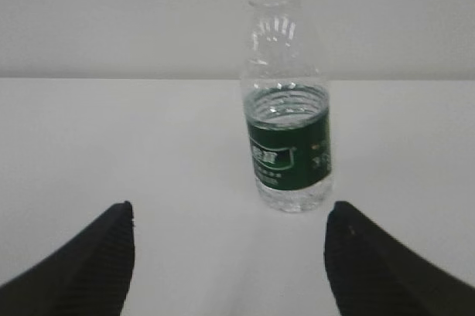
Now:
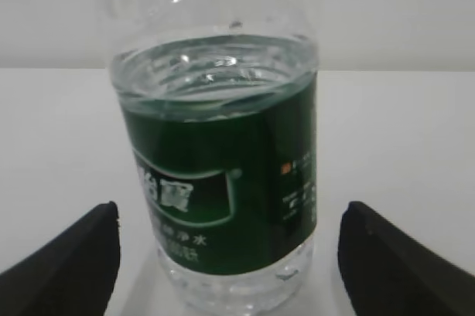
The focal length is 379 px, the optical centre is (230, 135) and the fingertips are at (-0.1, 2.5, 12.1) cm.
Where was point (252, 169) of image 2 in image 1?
[300, 147]
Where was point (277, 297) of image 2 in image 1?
[310, 204]
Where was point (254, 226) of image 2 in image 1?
[300, 170]
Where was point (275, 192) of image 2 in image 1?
[309, 156]
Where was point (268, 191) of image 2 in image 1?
[306, 156]
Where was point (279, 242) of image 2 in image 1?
[311, 178]
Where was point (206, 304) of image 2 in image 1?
[279, 204]
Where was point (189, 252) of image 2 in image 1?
[273, 180]
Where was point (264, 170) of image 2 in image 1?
[305, 147]
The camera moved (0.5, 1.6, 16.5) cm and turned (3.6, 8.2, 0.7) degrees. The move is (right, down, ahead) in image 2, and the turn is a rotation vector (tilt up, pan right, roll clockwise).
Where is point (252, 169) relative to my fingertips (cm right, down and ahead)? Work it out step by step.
Match in image 1: (300, 147)
Lens distortion: small
Without the rotation = (300, 147) rotated by (-3.6, -8.2, -0.7) degrees = (245, 170)
Parallax in x = 245 - 252 = -7 px, too small to triangulate
Depth by eye ≈ 10.0 cm
Right of the camera = (x - centre x) · depth / focal length = (252 - 230) · 10.0 / 379 = 0.6 cm
Down from the camera = (y - centre y) · depth / focal length = (169 - 135) · 10.0 / 379 = 0.9 cm
From the fingertips = (right, down, depth) - fingertips = (0.6, 0.9, 10.0) - (-0.1, 2.5, 12.1) = (0.7, -1.6, -2.1) cm
Is that point where the fingertips would close? no
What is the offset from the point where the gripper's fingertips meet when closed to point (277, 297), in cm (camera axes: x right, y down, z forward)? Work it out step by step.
Match in image 1: (310, 204)
Lens distortion: small
Without the rotation = (310, 204) rotated by (-3.6, -8.2, -0.7) degrees = (256, 227)
Parallax in y = 227 - 297 = -70 px
Pixels from centre = 227 - 135 = 92 px
Depth = (focal length · move down - pixels from centre · move ahead) / parallax = (379 · 1.6 - 92 · 16.5) / (-70) = (606.4 - 1518) / (-70) = -911.6 / (-70) = 13.0 cm
Right of the camera = (x - centre x) · depth / focal length = (277 - 230) · 13.0 / 379 = 1.6 cm
Down from the camera = (y - centre y) · depth / focal length = (297 - 135) · 13.0 / 379 = 5.6 cm
From the fingertips = (right, down, depth) - fingertips = (1.6, 5.6, 13.0) - (-0.1, 2.5, 12.1) = (1.7, 3.1, 0.9) cm
Is that point where the fingertips would close? no
